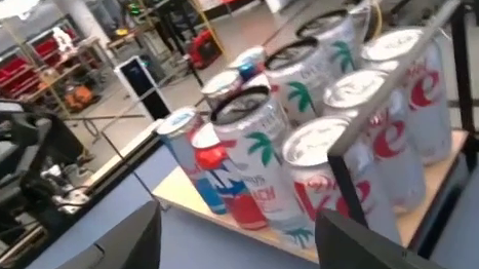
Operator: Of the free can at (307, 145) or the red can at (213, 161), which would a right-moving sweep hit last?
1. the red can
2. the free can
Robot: 2
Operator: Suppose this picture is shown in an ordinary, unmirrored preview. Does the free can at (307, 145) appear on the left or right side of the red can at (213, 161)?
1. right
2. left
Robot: 1
